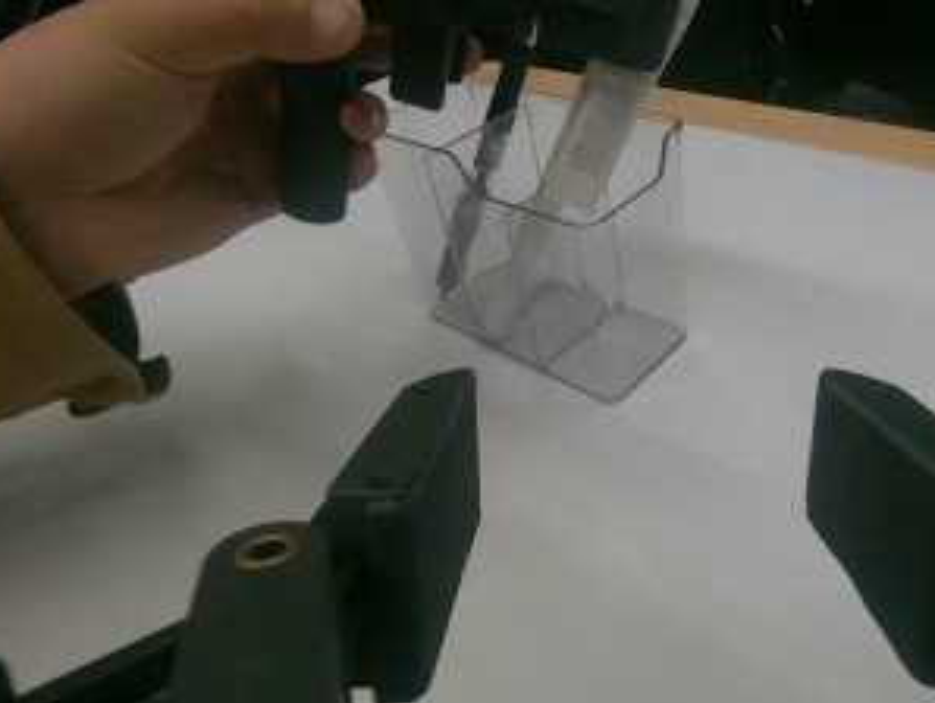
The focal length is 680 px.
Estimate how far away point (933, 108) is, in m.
1.850
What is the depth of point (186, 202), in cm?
24.9
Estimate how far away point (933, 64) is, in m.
1.790
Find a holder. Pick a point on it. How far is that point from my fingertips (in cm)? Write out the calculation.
Where the fingertips would meet: at (627, 416), depth: about 11.2 cm
Holder: at (553, 280), depth: about 26.2 cm
Ahead = object depth - fingertip depth = 26.2 - 11.2 = 15.0 cm
Right of the fingertips: about -1.6 cm
Down from the fingertips: about -4.3 cm
Total distance = sqrt(ahead^2 + right^2 + down^2) = sqrt(15.0^2 + (-1.6)^2 + (-4.3)^2) = 15.7 cm
